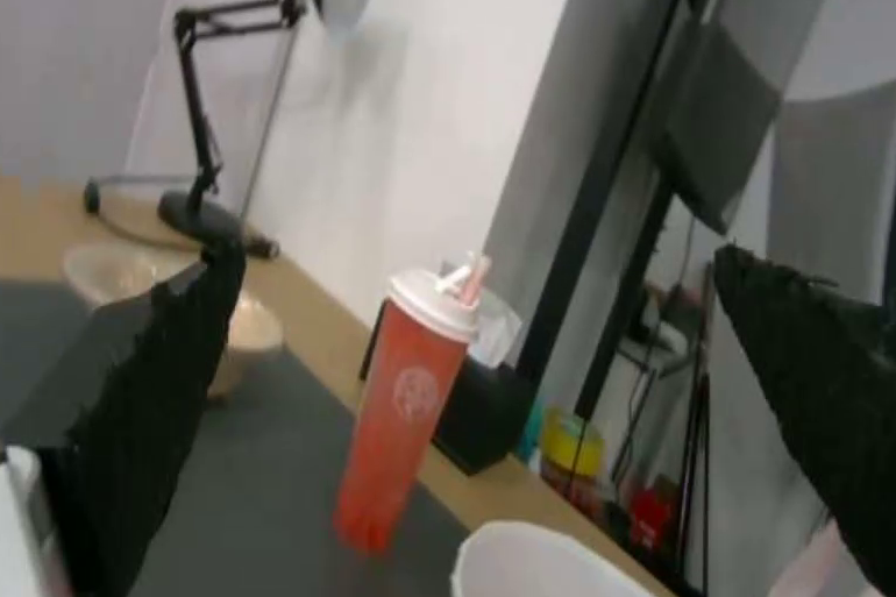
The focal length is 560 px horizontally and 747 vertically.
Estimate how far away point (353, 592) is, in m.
0.477
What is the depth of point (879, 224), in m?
1.271
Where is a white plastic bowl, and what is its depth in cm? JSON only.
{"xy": [521, 575], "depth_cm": 45.7}
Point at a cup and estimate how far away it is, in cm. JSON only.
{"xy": [428, 327], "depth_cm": 47.1}
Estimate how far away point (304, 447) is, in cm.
61.5
